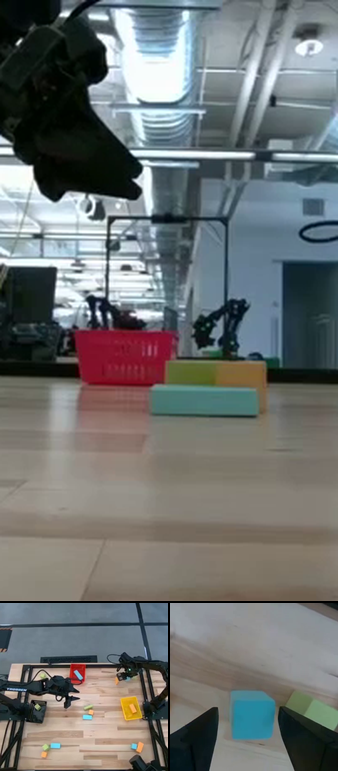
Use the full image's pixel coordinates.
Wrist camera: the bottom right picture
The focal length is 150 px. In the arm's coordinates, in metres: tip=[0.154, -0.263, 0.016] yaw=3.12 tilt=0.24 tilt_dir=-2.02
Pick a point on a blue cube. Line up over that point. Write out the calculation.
Blue cube: at (251, 714)
Spot straight below the gripper: (249, 713)
Gap right in the image ≈ -0.001 m
Gap up in the image ≈ 0.003 m
Image right, in the arm's axes = (cos(yaw), sin(yaw)) = (cos(3.12), sin(3.12)) = (-1.000, 0.022)
Image up, in the arm's axes = (-sin(yaw), cos(yaw)) = (-0.022, -1.000)
Move = gap right × image right + gap up × image up = -0.001 × (-1.000, 0.022) + 0.003 × (-0.022, -1.000) = (0.001, -0.003) m
Goal = tip + move = (0.154, -0.263) + (0.001, -0.003) = (0.155, -0.266) m
Length of the move = √(0.001² + (-0.003)²) = 0.003 m
Lined up before the move (within 0.02 m)? 0.003 < 0.02, so yes
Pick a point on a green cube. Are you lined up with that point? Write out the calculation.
Green cube: at (315, 710)
Spot straight below the gripper: (249, 713)
Gap right in the image ≈ 0.048 m
Gap up in the image ≈ 0.002 m
Image right, in the arm's axes = (cos(yaw), sin(yaw)) = (cos(3.12), sin(3.12)) = (-1.000, 0.022)
Image up, in the arm's axes = (-sin(yaw), cos(yaw)) = (-0.022, -1.000)
Move = gap right × image right + gap up × image up = 0.048 × (-1.000, 0.022) + 0.002 × (-0.022, -1.000) = (-0.048, -0.001) m
Goal = tip + move = (0.154, -0.263) + (-0.048, -0.001) = (0.106, -0.264) m
Length of the move = √((-0.048)² + (-0.001)²) = 0.048 m
Lined up (within 0.02 m)? 0.048 ≥ 0.02, so no
